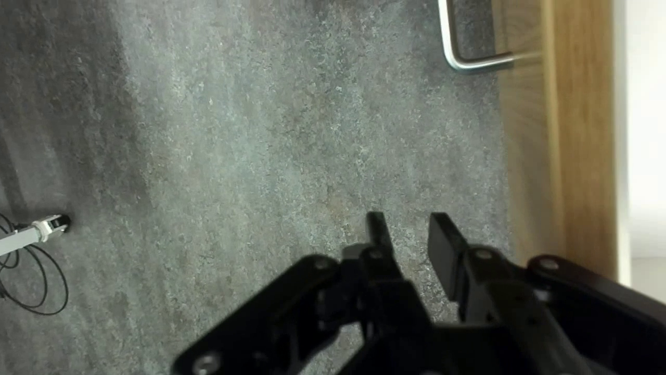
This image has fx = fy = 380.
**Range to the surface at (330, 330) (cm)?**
About 12.2 cm

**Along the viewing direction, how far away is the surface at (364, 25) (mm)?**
About 922 mm

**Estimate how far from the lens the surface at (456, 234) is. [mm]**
About 144 mm

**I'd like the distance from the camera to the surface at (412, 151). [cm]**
About 97.5 cm

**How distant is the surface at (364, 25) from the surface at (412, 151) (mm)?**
About 330 mm

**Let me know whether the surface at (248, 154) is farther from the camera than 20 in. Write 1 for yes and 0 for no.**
1

